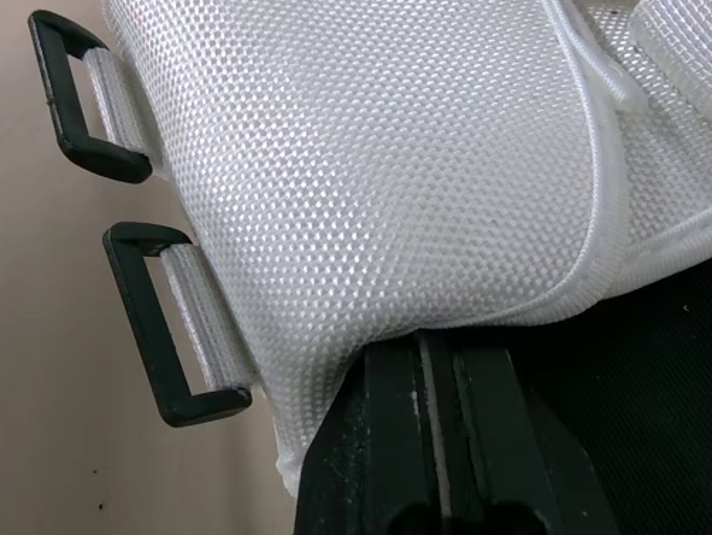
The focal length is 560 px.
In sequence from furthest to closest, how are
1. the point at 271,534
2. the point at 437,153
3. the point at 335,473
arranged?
the point at 271,534
the point at 437,153
the point at 335,473

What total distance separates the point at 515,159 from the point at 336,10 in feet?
0.14

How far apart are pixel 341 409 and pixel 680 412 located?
65mm

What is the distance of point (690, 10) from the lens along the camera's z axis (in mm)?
96

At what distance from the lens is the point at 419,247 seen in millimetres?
75

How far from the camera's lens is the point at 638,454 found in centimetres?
9.5

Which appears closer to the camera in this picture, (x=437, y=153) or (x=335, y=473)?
(x=335, y=473)

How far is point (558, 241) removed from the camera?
80 mm

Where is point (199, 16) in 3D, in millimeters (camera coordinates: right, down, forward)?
(-28, -46, 102)

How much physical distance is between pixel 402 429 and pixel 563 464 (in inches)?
0.72

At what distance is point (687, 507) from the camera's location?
8.9cm

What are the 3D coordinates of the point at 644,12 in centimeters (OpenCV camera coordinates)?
(5.3, -4.7, 10.0)

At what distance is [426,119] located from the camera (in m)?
0.09

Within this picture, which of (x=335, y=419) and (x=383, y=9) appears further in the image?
(x=383, y=9)

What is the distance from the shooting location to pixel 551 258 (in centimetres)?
7.9

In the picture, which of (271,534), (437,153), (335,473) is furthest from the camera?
(271,534)

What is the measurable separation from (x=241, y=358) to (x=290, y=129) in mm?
39

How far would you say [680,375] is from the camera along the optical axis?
0.323ft

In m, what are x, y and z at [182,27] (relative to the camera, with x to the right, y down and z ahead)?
(-0.032, -0.044, 0.103)

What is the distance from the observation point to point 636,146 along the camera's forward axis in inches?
3.77

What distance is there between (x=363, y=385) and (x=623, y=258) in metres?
0.05

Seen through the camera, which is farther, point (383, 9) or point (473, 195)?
point (383, 9)
